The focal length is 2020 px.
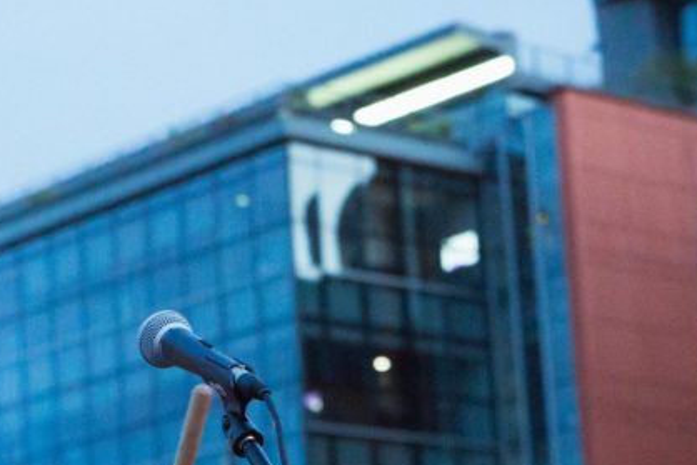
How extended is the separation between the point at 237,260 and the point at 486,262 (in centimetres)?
535

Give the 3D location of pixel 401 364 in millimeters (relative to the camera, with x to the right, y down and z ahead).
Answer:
(1012, 2553, 39354)

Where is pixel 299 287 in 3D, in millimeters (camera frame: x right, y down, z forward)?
(-918, 1028, 37831)

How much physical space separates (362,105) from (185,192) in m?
4.81

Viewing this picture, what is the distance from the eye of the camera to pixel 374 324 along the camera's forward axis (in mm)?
39046

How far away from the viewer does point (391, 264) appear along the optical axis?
39.8 m

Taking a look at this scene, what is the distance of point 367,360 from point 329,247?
7.50 ft

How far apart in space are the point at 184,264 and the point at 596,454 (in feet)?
28.7

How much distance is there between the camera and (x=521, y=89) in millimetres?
41505

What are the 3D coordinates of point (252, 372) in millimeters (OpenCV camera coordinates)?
(-175, 256, 3690)

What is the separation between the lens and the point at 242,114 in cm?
3990

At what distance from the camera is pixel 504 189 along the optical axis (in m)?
40.9

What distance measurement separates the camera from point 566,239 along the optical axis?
39.2 meters

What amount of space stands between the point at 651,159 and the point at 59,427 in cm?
1312

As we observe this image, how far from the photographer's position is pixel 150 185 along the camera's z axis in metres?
40.5

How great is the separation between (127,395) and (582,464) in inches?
353

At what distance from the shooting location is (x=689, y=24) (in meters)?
57.3

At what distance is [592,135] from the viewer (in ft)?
131
